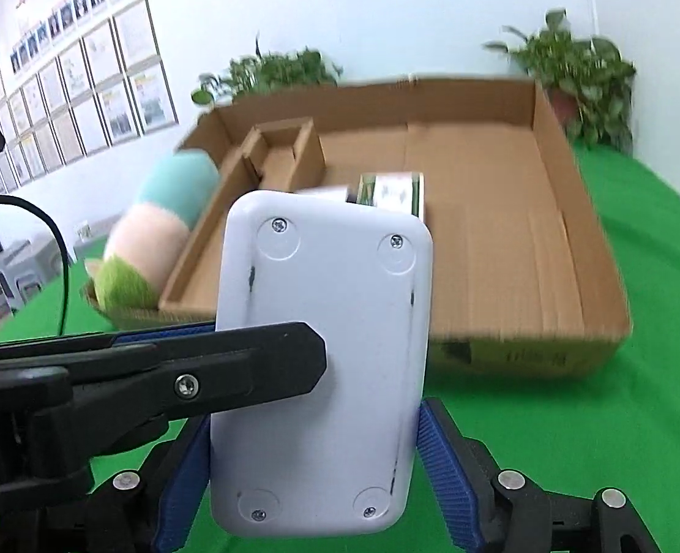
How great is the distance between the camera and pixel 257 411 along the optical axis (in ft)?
0.33

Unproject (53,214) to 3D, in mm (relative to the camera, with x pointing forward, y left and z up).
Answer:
(1994, 1926, 471)

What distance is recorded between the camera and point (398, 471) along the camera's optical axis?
0.361ft

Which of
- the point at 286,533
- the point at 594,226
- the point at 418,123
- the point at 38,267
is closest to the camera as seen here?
the point at 286,533

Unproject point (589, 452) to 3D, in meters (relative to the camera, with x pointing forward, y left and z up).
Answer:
(0.190, -0.169, -0.112)

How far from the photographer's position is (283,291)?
0.10 metres

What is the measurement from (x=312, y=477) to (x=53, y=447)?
0.261 ft

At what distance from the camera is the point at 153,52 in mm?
1270

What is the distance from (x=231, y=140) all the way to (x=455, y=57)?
2.942ft

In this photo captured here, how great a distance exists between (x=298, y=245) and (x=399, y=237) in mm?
31

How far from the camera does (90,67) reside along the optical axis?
1.36 m

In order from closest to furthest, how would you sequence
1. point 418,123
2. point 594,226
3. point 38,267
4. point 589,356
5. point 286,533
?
point 286,533 → point 589,356 → point 594,226 → point 418,123 → point 38,267

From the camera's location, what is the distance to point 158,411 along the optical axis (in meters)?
0.06

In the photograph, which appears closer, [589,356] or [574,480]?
[574,480]

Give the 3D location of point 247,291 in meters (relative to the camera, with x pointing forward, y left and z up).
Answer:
(0.103, 0.026, -0.004)

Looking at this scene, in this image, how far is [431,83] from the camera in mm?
425

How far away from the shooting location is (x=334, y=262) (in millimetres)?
108

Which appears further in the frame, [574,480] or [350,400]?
[574,480]

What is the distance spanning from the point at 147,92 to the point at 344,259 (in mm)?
1756

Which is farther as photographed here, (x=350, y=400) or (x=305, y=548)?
(x=305, y=548)

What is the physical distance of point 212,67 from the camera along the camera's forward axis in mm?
1269

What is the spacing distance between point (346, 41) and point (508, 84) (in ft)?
3.02

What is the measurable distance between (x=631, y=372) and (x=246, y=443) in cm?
29.8
